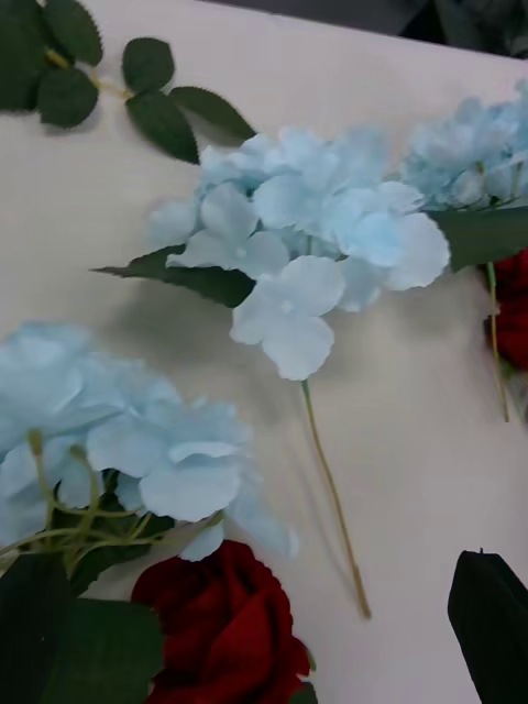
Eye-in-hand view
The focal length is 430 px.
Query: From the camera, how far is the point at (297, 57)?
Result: Approx. 0.392 metres.
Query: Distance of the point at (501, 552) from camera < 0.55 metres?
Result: Yes.
